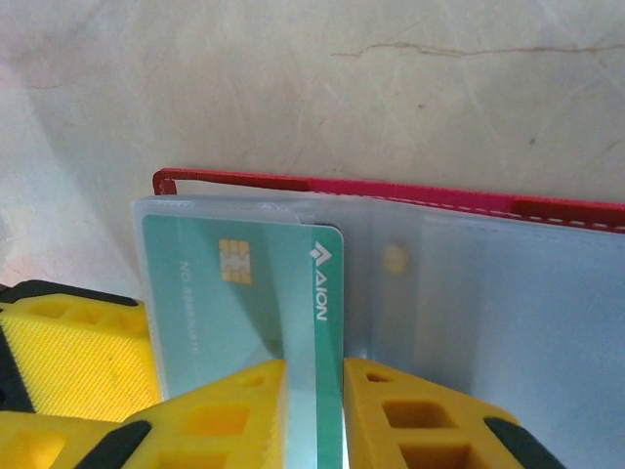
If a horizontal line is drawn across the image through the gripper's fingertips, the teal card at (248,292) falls above it.
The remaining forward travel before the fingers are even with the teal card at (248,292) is 0.4 inches.
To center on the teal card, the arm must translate left.
